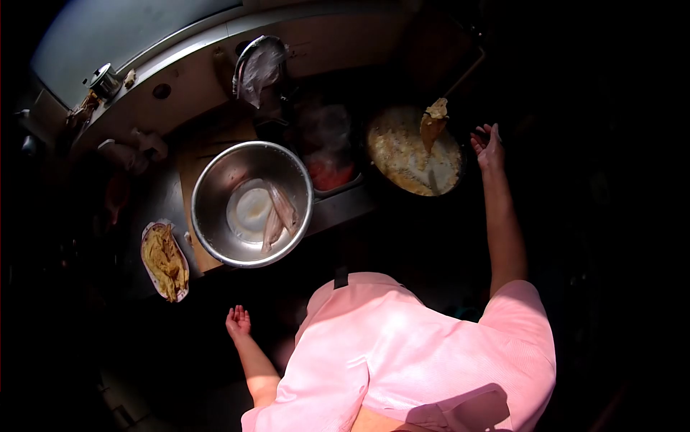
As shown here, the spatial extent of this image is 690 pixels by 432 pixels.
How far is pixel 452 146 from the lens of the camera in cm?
69.2

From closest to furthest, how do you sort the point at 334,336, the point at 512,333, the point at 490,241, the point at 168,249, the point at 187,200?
the point at 512,333, the point at 334,336, the point at 490,241, the point at 168,249, the point at 187,200

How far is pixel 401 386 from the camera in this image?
0.167 metres

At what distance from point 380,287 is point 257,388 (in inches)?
14.62

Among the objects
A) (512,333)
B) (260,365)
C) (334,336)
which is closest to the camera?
(512,333)

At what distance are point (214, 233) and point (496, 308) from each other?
68.2 centimetres

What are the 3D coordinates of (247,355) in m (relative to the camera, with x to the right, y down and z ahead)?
(-0.229, 0.384, 0.485)

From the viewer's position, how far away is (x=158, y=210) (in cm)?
76.6

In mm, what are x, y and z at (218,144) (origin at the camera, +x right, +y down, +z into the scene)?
(-410, -254, 700)

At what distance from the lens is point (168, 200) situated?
0.689 m

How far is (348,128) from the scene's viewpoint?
2.449 ft

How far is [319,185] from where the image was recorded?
803mm

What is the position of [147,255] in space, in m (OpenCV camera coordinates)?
(-0.621, 0.138, 0.546)

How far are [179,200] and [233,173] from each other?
24.6cm

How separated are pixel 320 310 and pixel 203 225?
1.387ft

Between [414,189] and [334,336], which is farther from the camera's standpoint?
[414,189]

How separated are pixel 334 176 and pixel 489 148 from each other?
1.786ft

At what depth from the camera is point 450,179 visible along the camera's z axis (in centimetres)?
66.2

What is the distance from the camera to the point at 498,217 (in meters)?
0.344

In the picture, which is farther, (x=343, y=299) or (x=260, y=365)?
(x=260, y=365)

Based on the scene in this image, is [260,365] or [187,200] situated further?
[187,200]

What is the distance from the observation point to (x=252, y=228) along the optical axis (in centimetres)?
65.4

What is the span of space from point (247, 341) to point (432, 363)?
1.766 feet
